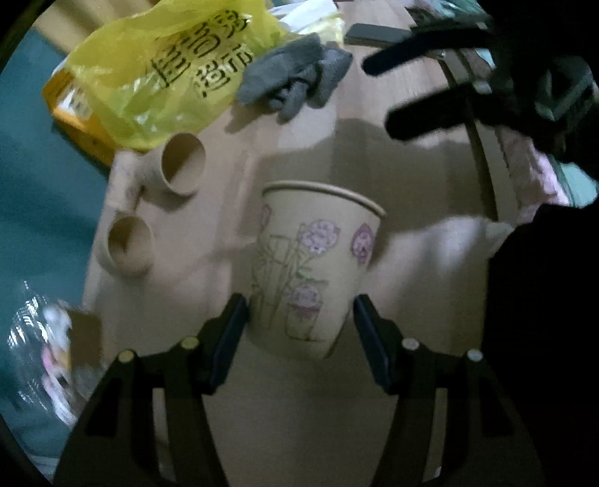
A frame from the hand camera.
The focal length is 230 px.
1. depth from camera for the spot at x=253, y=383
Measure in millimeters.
174 mm.
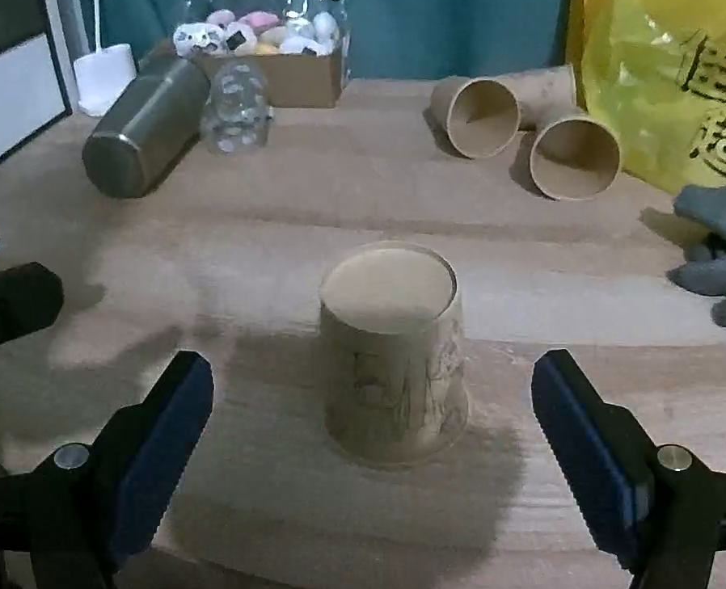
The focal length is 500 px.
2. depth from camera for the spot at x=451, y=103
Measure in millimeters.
391 mm.
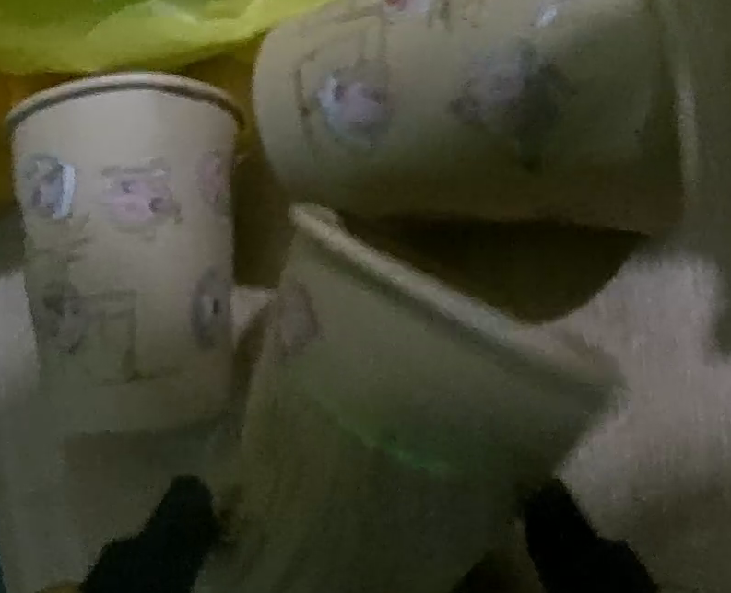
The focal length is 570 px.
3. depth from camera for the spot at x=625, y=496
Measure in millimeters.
126 mm.
